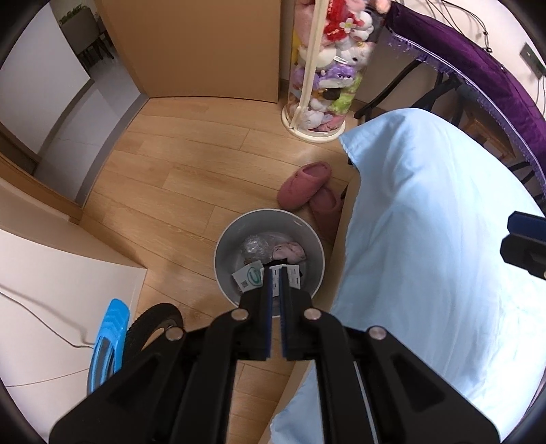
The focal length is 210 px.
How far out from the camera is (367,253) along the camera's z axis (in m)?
0.272

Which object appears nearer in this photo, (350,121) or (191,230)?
(191,230)

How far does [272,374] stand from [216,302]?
12.78 inches

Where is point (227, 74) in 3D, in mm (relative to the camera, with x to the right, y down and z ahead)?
(-209, -663, 753)

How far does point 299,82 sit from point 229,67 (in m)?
0.362

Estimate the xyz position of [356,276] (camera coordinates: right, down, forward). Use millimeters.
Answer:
(119, 79, 279)

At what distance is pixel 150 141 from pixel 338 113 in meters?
0.864

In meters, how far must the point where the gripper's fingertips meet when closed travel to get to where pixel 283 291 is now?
0.033

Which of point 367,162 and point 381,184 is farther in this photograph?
point 367,162

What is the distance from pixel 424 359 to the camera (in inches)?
6.46

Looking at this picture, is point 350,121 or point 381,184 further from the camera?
point 350,121

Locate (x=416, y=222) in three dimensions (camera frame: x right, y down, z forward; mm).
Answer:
(180, 1, 221)

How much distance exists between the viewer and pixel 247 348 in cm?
6.6

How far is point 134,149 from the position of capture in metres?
0.833

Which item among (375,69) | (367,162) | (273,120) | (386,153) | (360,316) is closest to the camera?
(360,316)

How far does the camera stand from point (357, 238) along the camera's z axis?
0.327 meters

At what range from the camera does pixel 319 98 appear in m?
0.632

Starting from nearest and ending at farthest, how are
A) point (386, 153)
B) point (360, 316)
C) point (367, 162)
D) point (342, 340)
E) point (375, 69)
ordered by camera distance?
point (342, 340) → point (360, 316) → point (386, 153) → point (367, 162) → point (375, 69)

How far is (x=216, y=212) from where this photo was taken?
0.742 m

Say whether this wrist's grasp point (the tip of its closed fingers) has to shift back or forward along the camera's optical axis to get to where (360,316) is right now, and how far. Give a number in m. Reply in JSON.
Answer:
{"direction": "forward", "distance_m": 0.104}

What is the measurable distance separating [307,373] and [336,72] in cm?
76.0

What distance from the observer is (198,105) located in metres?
0.900

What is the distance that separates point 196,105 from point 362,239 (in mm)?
1015

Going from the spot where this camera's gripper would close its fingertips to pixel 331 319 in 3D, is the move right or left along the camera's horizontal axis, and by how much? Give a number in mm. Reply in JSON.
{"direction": "right", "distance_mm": 23}

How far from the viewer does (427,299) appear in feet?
0.611

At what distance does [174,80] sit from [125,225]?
75.9 cm

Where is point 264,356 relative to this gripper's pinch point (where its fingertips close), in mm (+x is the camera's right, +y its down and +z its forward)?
(-3, 15, -64)
